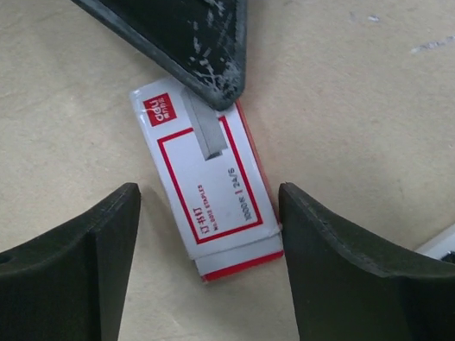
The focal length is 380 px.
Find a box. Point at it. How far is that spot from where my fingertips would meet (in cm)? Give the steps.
Where the fingertips would meet: pixel (208, 190), depth ≈ 15.0 cm
Box: pixel (196, 136), depth ≈ 14.7 cm
Ahead = object depth - fingertip depth = 14.7 - 15.0 = -0.3 cm
Right of the fingertips ≈ -0.5 cm
Down from the fingertips ≈ -2.1 cm
Straight-line distance = √(ahead² + right² + down²) = √((-0.3)² + (-0.5)² + (-2.1)²) = 2.2 cm
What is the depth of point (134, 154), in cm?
15.8
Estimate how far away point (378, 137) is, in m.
0.147
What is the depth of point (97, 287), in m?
0.093
